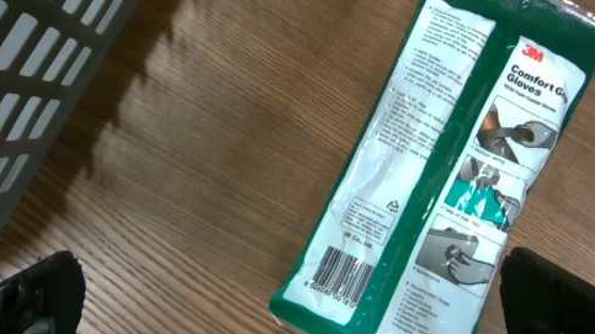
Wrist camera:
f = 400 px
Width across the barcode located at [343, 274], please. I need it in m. 0.035
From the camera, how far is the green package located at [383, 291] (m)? 0.270
